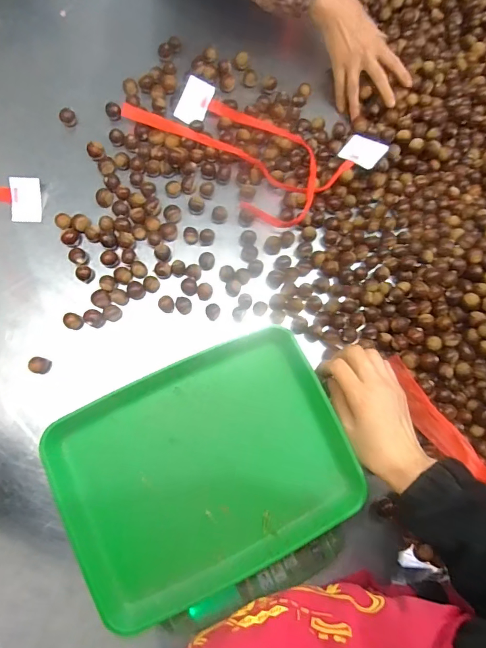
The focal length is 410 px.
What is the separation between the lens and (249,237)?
0.58 metres

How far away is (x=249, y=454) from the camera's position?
1.439 ft

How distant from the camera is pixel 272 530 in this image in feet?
1.39

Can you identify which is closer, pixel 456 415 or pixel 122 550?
pixel 122 550

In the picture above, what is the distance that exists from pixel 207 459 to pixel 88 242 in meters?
0.35

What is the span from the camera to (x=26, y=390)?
1.741 feet

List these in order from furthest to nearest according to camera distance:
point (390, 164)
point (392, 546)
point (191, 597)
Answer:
point (390, 164)
point (392, 546)
point (191, 597)

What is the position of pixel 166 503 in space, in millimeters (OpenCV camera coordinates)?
(-81, 190, 428)

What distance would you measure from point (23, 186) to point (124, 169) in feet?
0.46

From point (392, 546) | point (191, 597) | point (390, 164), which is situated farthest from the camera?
point (390, 164)

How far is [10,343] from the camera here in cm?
54.0

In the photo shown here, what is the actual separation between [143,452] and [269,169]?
16.82 inches

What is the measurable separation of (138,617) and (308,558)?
19.4 cm

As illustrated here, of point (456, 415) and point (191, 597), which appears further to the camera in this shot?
point (456, 415)

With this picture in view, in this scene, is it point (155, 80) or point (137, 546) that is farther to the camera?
point (155, 80)

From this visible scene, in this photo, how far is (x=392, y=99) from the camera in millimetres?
599

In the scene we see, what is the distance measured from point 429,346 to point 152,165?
0.46 meters

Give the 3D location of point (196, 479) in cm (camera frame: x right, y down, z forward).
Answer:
(-5.0, 16.7, 43.4)

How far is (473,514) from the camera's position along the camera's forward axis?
1.117 ft

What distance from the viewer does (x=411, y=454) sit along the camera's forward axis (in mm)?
400

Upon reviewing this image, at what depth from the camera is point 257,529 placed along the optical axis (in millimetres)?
422

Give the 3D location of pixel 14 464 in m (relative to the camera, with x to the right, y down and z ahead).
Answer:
(-0.287, 0.176, 0.508)

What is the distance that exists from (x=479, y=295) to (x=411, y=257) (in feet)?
0.34
